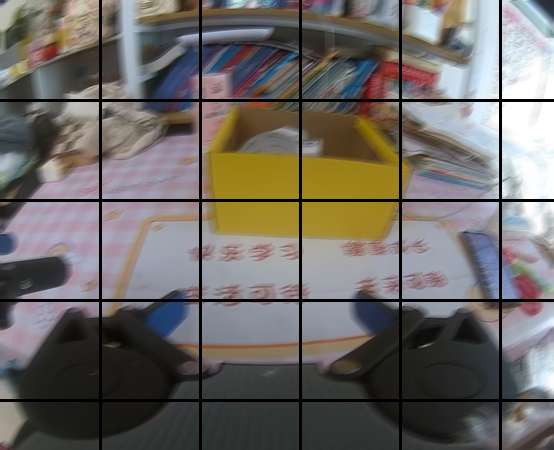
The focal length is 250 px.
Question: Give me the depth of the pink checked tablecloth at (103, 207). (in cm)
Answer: About 38.4 cm.

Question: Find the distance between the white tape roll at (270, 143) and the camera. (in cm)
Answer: About 33.9 cm.

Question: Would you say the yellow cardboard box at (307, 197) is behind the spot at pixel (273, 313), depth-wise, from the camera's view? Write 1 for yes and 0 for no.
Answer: 1

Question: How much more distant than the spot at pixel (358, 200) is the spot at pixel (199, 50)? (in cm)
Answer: About 23.2 cm.

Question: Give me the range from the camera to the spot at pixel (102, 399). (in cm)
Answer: About 3.8 cm.

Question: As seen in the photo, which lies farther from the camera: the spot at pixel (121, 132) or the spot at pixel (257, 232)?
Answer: The spot at pixel (121, 132).

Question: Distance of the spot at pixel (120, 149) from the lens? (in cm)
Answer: About 52.6 cm.

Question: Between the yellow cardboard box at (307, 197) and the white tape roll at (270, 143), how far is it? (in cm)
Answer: About 9.7 cm.

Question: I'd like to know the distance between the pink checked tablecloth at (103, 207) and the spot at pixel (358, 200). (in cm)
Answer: About 40.4 cm.

